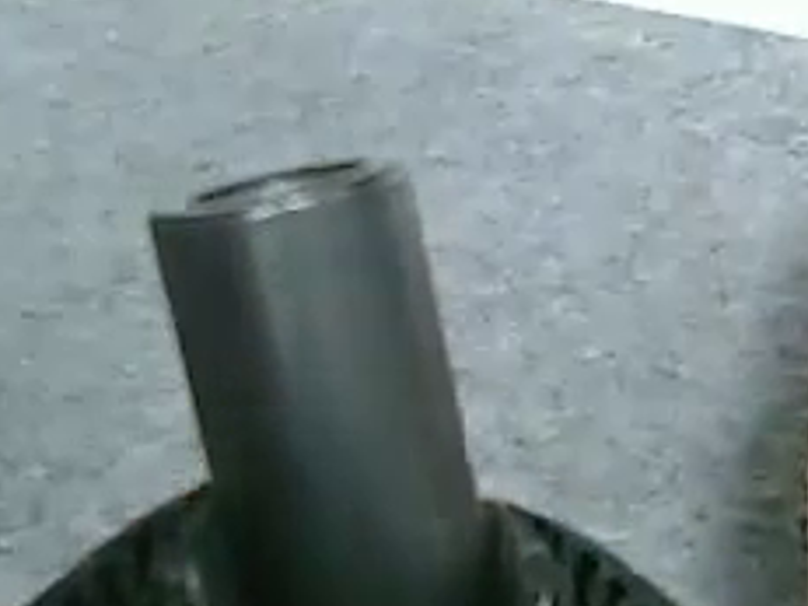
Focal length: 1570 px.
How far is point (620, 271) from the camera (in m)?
0.405
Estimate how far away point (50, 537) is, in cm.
33.6
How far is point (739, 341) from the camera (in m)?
0.375
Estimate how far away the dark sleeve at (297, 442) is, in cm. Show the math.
True size ≈ 1.9 cm
Edges: (209, 464), (460, 403)
Size in pixels = √((460 - 209)² + (464 - 403)²) = 258 px
Depth = focal length × true size / size in pixels = 1570 × 1.9 / 258 = 11.6 cm
